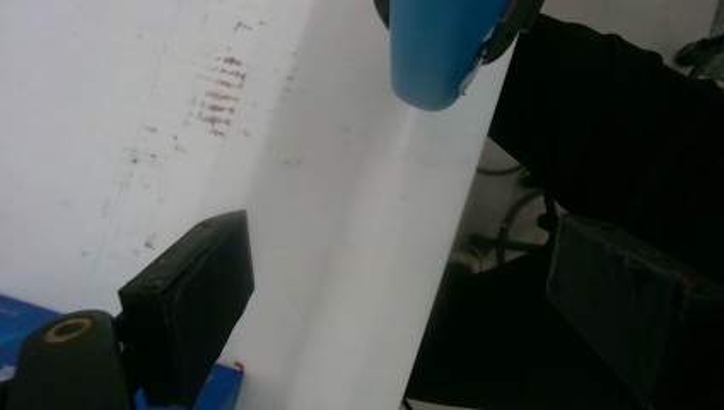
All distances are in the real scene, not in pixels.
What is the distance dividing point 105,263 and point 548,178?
513 millimetres

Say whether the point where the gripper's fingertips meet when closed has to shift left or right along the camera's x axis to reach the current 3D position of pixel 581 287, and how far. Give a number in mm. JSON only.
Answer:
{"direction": "right", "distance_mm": 39}

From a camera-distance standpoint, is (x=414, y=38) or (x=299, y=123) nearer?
(x=414, y=38)

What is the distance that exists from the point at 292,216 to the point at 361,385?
0.163 meters

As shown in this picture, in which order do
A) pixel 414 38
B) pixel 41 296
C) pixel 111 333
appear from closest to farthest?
pixel 111 333
pixel 414 38
pixel 41 296

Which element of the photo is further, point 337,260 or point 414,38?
point 337,260

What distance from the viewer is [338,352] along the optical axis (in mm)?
330

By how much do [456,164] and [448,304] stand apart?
21.0 cm

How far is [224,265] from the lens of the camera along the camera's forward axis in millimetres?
85

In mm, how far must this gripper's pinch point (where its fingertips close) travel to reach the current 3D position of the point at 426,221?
225

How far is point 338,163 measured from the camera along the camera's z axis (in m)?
0.333

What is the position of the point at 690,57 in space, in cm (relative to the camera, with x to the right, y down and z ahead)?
(89.9, -40.6, 100.9)

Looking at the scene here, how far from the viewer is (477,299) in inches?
18.03

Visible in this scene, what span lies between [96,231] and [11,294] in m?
0.093

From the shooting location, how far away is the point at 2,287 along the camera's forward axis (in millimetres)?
328

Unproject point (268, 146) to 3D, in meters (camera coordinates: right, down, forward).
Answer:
(-0.084, -0.053, 0.332)

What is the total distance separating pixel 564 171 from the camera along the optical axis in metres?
0.467

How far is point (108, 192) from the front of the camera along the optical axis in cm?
33.0

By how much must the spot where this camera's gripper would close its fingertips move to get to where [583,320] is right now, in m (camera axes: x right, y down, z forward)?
(0.040, 0.018, -0.031)

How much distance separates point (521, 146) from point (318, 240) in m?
0.319

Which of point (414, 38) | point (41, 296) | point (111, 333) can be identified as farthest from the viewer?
point (41, 296)

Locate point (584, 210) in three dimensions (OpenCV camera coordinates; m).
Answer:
(0.280, 0.007, 0.463)

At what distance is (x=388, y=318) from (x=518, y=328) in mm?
188

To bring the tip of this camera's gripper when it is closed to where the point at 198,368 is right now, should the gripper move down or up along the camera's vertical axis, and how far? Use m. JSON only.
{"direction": "down", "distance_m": 0.025}

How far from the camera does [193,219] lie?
1.082 ft

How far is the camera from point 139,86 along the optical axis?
0.332 m

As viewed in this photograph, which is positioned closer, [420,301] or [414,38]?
[414,38]
